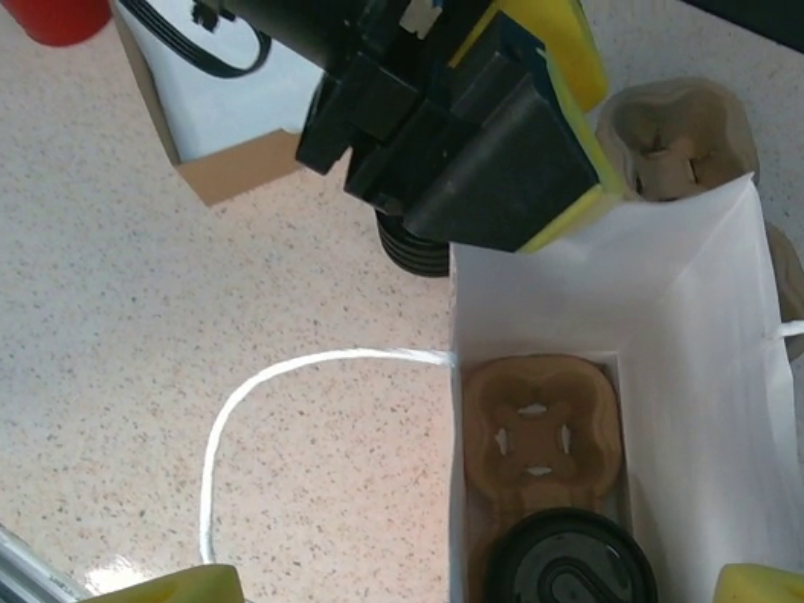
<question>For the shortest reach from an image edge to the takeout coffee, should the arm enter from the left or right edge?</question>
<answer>right</answer>
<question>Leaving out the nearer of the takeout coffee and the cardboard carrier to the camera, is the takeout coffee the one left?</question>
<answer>no</answer>
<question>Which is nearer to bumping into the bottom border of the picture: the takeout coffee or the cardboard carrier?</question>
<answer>the takeout coffee</answer>
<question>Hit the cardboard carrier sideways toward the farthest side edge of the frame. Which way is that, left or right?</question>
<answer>left</answer>
